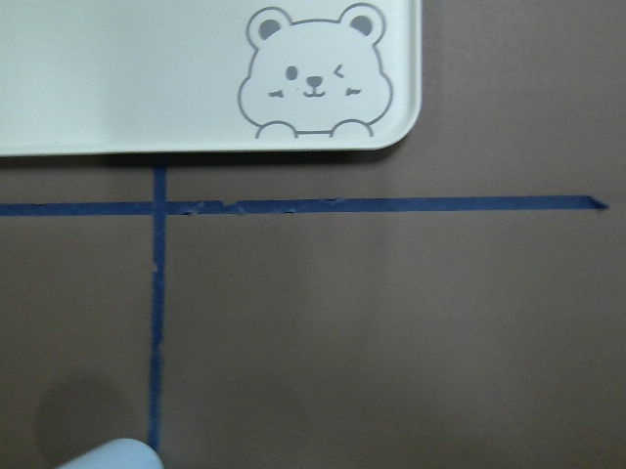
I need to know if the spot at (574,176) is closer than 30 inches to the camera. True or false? True.
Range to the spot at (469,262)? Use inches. 12.7
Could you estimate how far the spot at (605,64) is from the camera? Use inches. 12.6
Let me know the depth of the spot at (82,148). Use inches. 13.3
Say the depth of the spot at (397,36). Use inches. 13.0
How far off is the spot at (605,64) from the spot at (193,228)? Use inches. 12.6
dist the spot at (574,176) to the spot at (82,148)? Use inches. 14.1
